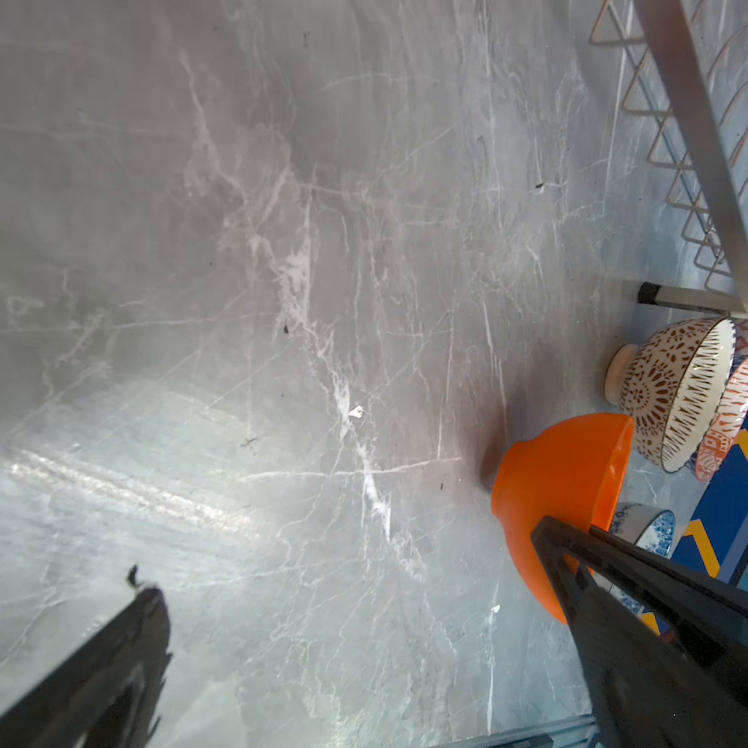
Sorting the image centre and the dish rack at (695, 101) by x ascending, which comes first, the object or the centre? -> The centre
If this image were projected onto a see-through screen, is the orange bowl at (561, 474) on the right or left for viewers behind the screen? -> Left
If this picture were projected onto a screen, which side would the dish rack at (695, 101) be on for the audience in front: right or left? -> Right
